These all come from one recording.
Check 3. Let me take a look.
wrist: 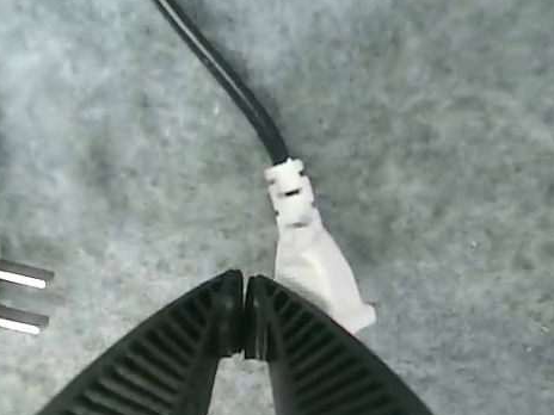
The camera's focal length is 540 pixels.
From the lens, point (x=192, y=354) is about 4.0 in away.
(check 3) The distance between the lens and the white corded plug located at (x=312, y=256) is 4.5 in.
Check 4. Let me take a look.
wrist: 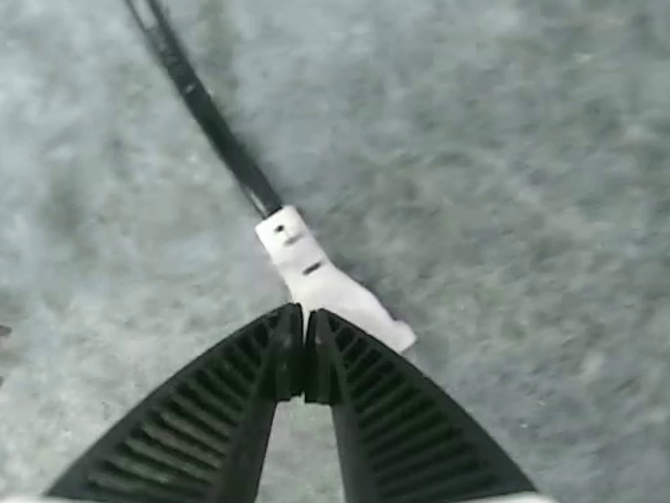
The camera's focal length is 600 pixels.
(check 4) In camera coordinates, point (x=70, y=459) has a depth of 5.8 in.
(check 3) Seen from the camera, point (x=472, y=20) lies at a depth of 4.4 in.
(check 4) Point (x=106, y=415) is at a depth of 5.7 in.
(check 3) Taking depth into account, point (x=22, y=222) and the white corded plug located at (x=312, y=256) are 2.7 in apart.
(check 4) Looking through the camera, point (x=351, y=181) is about 5.0 in away.
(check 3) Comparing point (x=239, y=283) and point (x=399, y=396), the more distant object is point (x=239, y=283).
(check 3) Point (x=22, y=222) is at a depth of 5.1 in.
